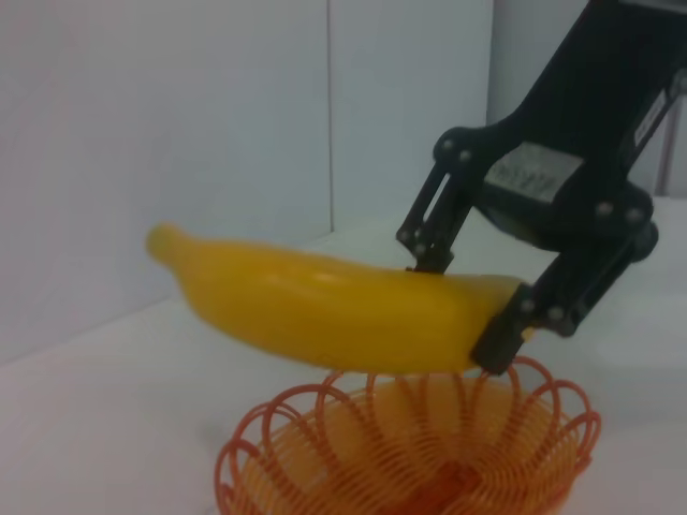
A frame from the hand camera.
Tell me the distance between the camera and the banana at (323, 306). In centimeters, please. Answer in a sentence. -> The depth is 21.1 centimetres.
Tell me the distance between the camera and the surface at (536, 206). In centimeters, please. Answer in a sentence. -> The depth is 23.3 centimetres.
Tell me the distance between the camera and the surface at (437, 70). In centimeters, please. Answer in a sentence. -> The depth is 79.2 centimetres.
